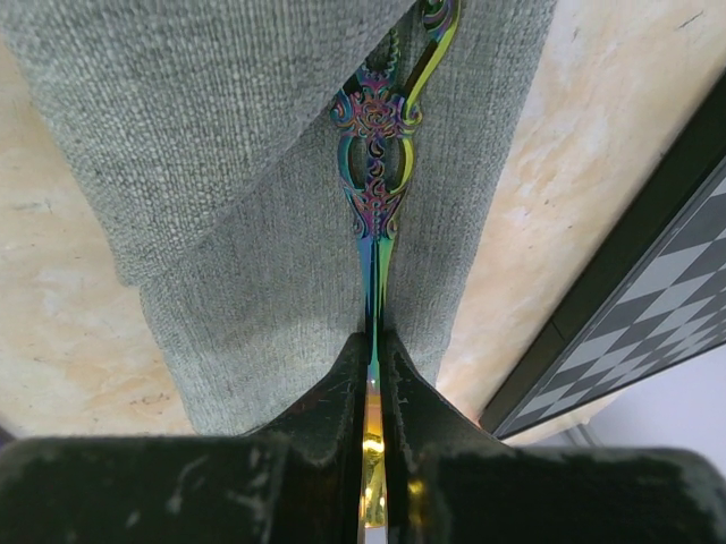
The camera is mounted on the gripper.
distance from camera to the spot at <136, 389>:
16.8 centimetres
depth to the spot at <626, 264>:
20.1 centimetres
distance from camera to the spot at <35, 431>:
16.4 centimetres
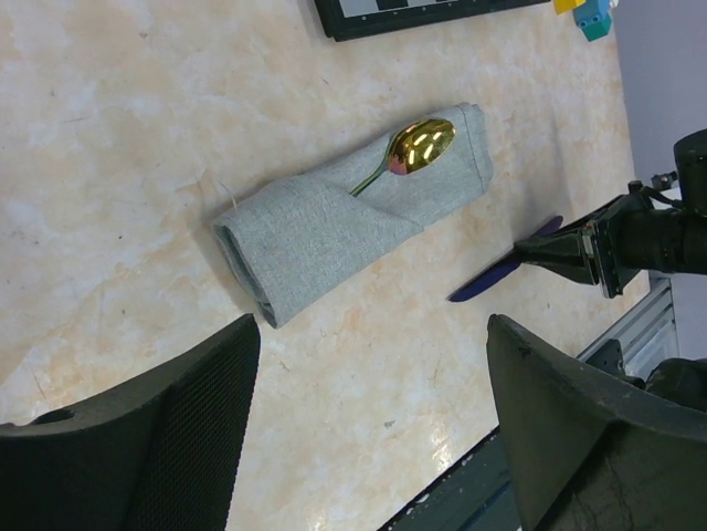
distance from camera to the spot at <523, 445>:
11.2 centimetres
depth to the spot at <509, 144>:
50.5 centimetres
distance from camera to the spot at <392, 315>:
40.6 centimetres
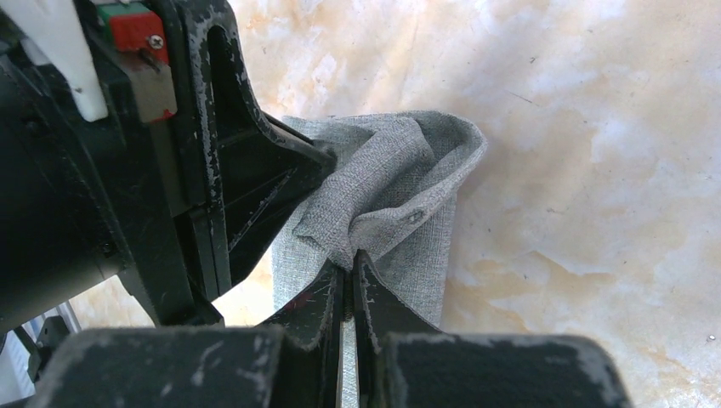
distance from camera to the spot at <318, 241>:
13.1 centimetres
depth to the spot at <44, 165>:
7.2 centimetres
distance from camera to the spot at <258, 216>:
13.7 centimetres
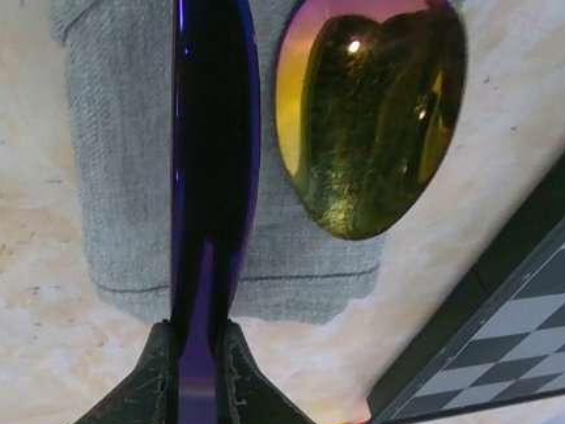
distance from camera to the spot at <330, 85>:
12.5 centimetres
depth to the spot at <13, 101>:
13.2 centimetres
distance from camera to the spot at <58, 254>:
17.9 centimetres
